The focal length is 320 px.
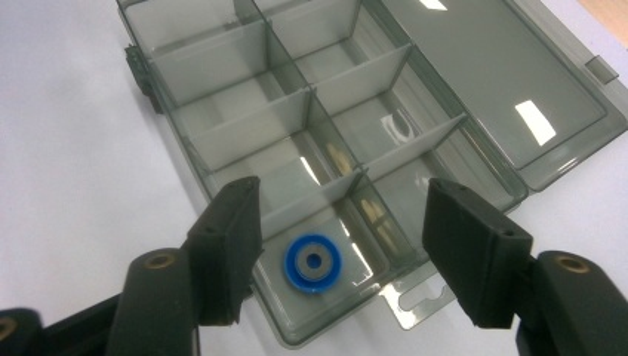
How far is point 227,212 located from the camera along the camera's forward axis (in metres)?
0.08

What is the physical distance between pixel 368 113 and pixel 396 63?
0.04 metres

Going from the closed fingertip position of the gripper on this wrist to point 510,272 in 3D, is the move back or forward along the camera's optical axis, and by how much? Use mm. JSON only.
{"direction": "back", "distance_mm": 42}

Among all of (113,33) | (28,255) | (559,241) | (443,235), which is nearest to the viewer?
(443,235)

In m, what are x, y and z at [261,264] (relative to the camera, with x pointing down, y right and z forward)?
(0.045, -0.027, 0.168)

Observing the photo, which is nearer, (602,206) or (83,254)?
(83,254)

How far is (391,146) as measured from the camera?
0.20 metres

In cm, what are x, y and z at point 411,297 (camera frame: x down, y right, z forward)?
(5.2, 4.3, 14.1)

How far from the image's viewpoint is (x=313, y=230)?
175mm

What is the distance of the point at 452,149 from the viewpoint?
19.6cm

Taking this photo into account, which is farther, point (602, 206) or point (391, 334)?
point (602, 206)

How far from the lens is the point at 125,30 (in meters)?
0.21

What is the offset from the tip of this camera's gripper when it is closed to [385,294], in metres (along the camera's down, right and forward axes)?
(0.043, 0.022, 0.025)

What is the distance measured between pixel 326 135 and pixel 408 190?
60mm

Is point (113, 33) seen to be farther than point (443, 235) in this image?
Yes

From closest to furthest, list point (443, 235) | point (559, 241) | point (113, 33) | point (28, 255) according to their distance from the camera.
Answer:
point (443, 235)
point (28, 255)
point (559, 241)
point (113, 33)

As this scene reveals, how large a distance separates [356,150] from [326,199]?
4.5 cm

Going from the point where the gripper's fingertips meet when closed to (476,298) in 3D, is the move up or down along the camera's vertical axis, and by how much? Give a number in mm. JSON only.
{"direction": "down", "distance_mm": 22}

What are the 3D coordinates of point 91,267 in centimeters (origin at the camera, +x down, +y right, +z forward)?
(4.5, -11.1, 16.0)

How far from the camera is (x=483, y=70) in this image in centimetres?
22.3

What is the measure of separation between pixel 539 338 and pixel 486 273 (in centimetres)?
1.5

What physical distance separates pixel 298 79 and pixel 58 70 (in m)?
0.15

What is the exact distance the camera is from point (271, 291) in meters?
0.16

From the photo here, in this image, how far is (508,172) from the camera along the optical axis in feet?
0.52

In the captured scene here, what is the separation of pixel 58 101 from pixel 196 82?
86 millimetres

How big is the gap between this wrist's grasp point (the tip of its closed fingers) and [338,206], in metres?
0.07

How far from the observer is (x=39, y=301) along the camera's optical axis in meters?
0.15
